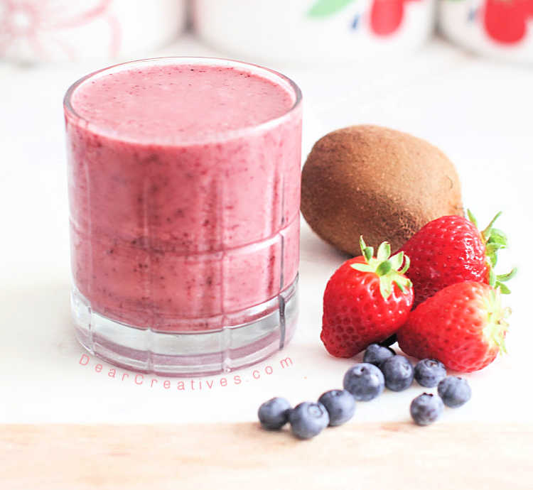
A string stretched from the kiwi fruit located at (375, 187) to the clear glass tumbler located at (183, 213) would measure 11.7 cm.
The physical width of the clear glass tumbler comes out to 8.0 cm.
The Euclidean distance from the red strawberry located at (366, 301) to the glass base located at (188, 344) measures 6.5 cm.
From the image, the width of the kiwi fruit is estimated at 4.8 cm.
Edge to edge, the red strawberry located at (366, 301) spans 3.0 cm.
